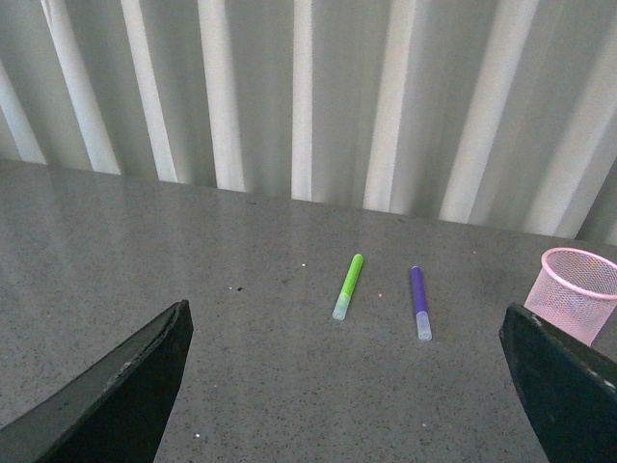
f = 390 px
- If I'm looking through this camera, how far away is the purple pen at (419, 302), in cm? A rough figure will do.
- It's roughly 50 cm from the lens.
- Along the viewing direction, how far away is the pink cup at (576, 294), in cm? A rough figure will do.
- 41 cm, roughly.
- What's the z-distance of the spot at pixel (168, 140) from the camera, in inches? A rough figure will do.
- Somewhere near 29 in.
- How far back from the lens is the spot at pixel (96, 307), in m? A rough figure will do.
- That's 0.48 m.
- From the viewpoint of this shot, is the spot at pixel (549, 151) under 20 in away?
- No.
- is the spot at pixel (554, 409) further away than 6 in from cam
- No.
